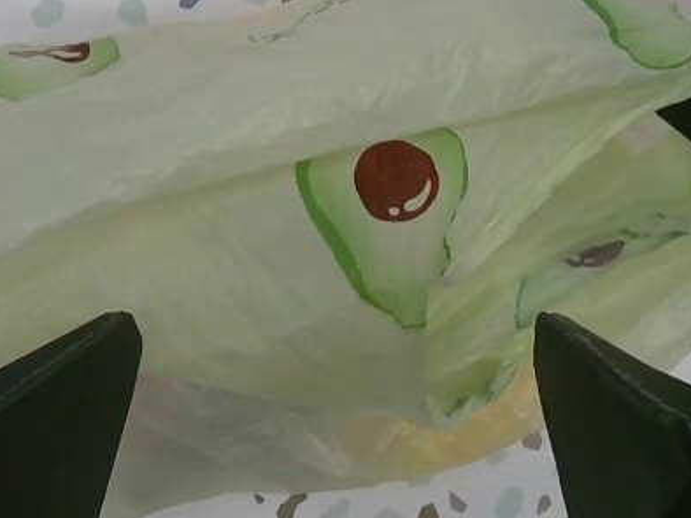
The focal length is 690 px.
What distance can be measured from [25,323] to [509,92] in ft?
0.450

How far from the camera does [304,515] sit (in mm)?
345

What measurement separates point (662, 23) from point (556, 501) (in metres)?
0.292

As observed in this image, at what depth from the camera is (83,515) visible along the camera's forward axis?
0.406 feet

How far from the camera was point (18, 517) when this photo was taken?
10.2cm

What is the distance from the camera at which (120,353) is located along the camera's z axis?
138 millimetres

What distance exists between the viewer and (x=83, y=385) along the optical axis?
12.2 cm

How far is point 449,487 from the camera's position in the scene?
36.7 centimetres

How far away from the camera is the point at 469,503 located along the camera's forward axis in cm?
37.1

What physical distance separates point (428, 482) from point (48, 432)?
0.932ft

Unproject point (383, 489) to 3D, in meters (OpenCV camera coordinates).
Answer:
(0.020, 0.117, 0.356)

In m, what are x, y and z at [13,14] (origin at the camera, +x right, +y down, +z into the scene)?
(-0.140, -0.103, 0.285)

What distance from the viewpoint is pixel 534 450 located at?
1.244ft

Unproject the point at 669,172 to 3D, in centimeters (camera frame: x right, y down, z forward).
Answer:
(10.2, -2.7, 20.9)

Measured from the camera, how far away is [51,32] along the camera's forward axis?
0.289 metres

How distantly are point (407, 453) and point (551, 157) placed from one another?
159 millimetres
